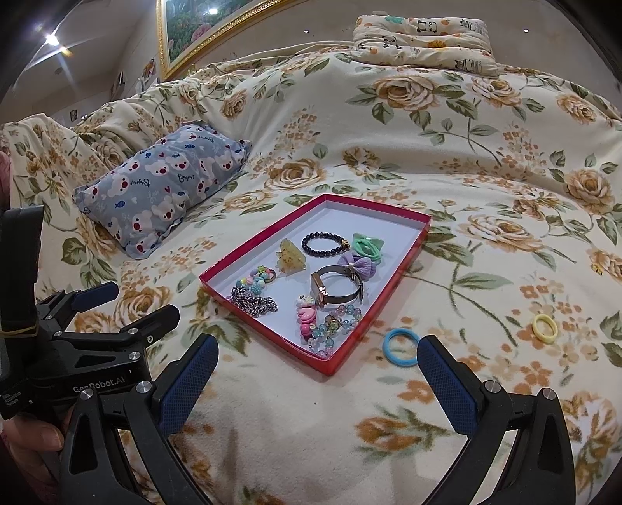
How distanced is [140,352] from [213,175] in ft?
2.358

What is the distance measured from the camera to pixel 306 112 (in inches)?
23.48

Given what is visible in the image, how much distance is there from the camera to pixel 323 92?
551 mm

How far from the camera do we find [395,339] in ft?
0.669

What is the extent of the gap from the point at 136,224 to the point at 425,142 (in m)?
0.766

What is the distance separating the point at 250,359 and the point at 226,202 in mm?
574

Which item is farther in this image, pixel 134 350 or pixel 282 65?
pixel 282 65

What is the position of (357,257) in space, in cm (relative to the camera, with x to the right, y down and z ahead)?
(5.4, -1.0, 30.5)

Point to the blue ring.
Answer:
(401, 347)

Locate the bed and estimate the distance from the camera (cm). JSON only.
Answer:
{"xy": [272, 420], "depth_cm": 15.0}

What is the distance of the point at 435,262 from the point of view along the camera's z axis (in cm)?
29.6

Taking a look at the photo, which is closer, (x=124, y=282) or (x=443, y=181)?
(x=124, y=282)

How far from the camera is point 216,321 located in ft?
0.876

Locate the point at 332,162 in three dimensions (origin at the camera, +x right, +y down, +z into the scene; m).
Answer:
(0.046, -0.283, 0.614)

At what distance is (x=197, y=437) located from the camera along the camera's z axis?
0.450ft

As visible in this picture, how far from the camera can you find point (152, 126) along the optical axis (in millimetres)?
609

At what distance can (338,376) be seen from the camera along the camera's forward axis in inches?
7.31

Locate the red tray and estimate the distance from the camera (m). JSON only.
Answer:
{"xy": [249, 256], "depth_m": 0.349}

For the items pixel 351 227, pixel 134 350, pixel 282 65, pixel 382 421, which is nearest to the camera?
pixel 134 350

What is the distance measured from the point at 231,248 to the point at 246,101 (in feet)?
2.066
